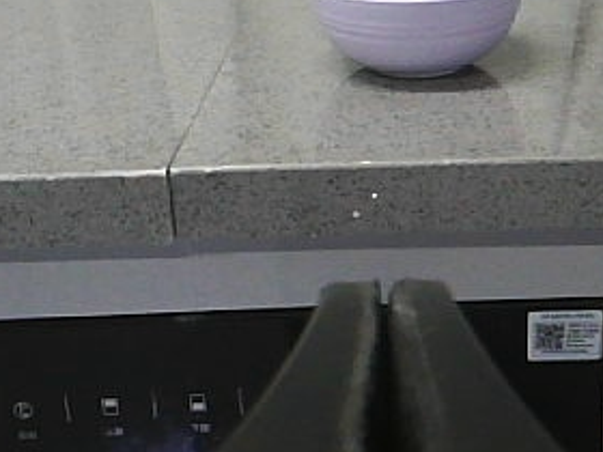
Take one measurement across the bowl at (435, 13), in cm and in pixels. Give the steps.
Actual size ≈ 11.5 cm
Edges: (317, 13), (515, 13)
Apparent size = 515 - 317 = 198 px
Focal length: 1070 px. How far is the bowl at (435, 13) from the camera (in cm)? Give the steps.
Distance from the camera = focal length * actual size / apparent size = 1070 * 11.5 / 198 = 62.1 cm
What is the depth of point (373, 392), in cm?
9.5
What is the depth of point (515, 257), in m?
0.559
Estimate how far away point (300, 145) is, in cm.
55.2
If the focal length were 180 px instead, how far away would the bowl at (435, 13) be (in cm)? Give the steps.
Distance from the camera = focal length * actual size / apparent size = 180 * 11.5 / 198 = 10.5 cm
